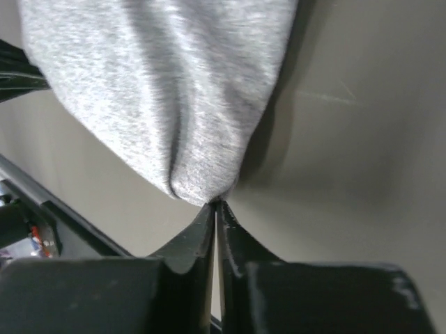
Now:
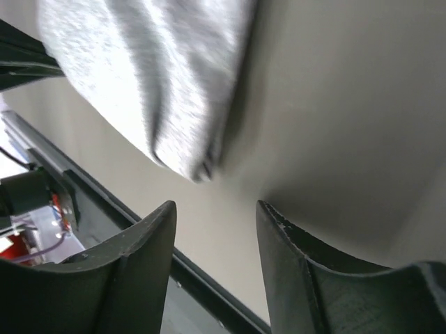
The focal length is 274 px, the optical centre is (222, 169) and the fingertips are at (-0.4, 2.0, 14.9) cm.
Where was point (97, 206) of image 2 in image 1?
[79, 237]
